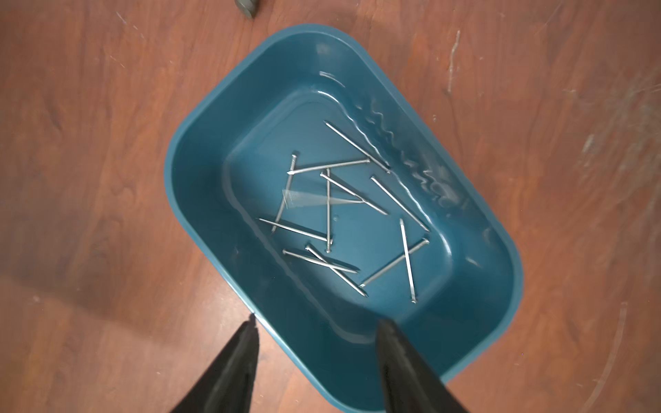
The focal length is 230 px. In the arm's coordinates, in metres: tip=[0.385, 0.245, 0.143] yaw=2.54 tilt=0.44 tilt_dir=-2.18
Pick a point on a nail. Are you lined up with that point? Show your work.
Nail: at (285, 253)
Where the gripper would land: (321, 256)
Offset right in the image ≈ -0.034 m
Offset up in the image ≈ 0.002 m
Image right, in the arm's axes = (cos(yaw), sin(yaw)) = (cos(2.54), sin(2.54)) = (-0.824, 0.566)
Image up, in the arm's axes = (-sin(yaw), cos(yaw)) = (-0.566, -0.824)
Move = offset right × image right + offset up × image up = -0.034 × (-0.824, 0.566) + 0.002 × (-0.566, -0.824) = (0.027, -0.021) m
Goal = tip + move = (0.385, 0.245) + (0.027, -0.021) = (0.412, 0.224) m
Distance to move = √(0.027² + (-0.021)²) = 0.034 m
Lined up (within 0.02 m)? 0.034 ≥ 0.02, so no
